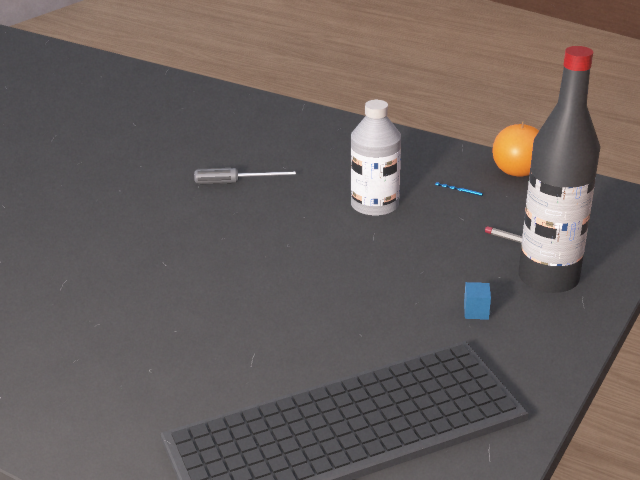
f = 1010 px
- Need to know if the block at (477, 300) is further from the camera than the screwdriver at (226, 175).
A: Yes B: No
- B: No
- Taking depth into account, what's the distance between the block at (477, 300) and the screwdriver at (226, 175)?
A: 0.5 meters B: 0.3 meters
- A: 0.5 meters
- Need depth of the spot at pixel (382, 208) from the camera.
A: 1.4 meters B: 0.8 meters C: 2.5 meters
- A: 1.4 meters
